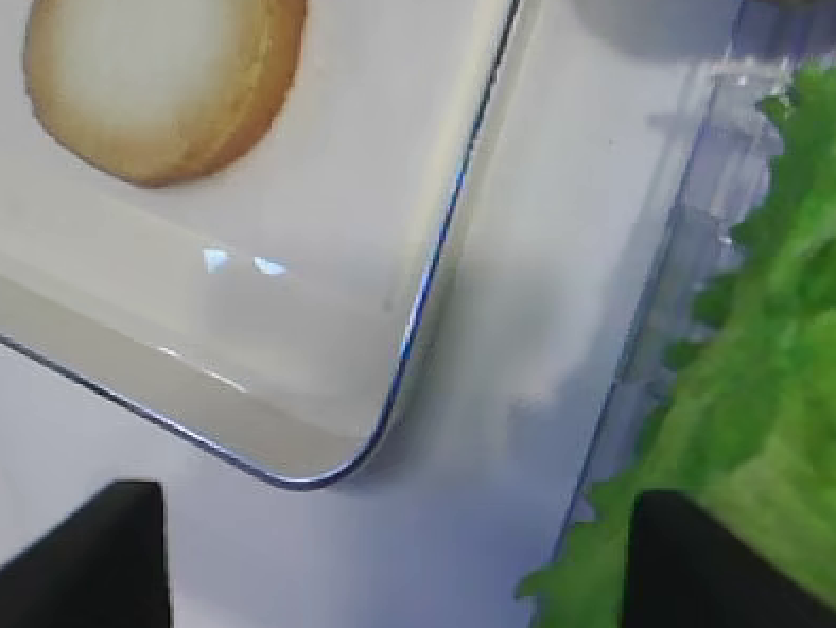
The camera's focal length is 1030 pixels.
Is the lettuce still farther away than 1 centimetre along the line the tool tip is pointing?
yes
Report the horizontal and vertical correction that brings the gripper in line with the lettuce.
Roughly 5.8 centimetres right and 0.0 centimetres up.
